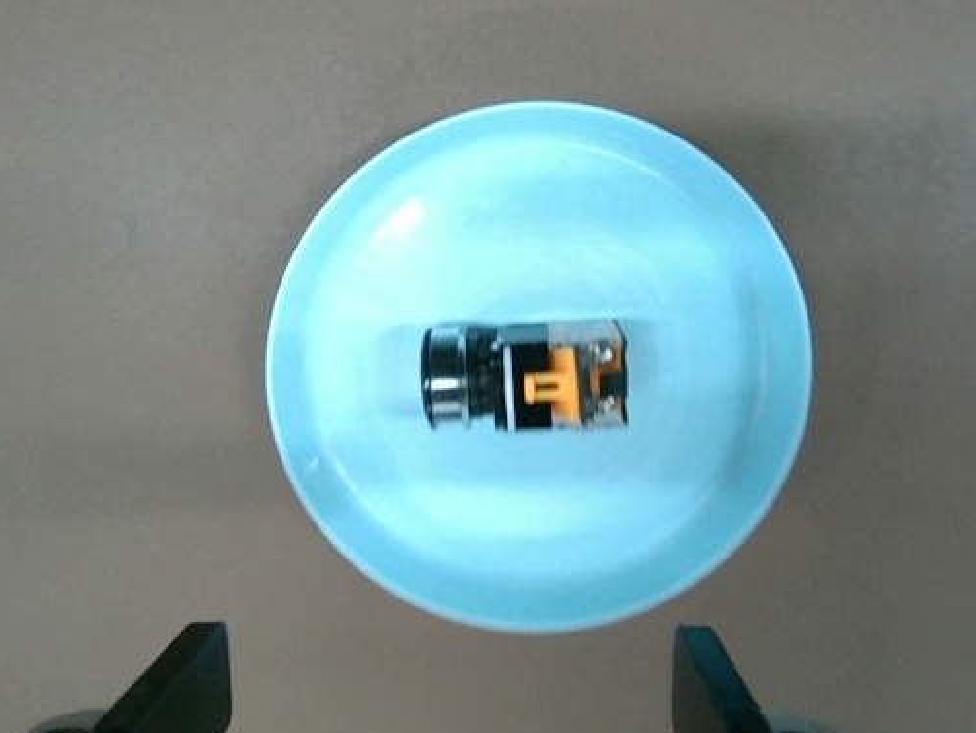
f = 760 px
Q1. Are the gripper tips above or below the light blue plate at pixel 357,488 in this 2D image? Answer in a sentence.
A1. The gripper tips appear below the light blue plate at pixel 357,488 in the 2D image.

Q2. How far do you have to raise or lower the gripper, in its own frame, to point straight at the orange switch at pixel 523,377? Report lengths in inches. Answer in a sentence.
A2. The up/down offset of the orange switch at pixel 523,377 from the tool axis, in gripper coordinates, is 2.2 in up.

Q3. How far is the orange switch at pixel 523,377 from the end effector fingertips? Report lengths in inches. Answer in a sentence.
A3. The orange switch at pixel 523,377 lies roughly 3.9 in from the fingertips.

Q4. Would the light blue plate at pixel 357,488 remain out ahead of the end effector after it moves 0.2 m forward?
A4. no

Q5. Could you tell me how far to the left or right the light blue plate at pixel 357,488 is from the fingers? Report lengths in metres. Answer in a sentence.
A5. Measured left/right from the fingertips, the light blue plate at pixel 357,488 sits 0.042 m left.

